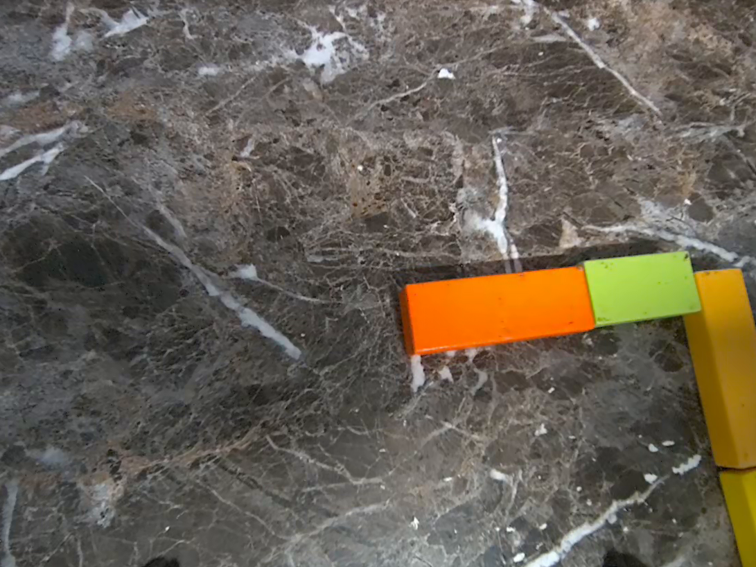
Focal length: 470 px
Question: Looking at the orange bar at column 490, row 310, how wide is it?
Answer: 2.9 cm

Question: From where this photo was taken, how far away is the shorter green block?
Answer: 22.6 cm

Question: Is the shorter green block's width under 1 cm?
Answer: No

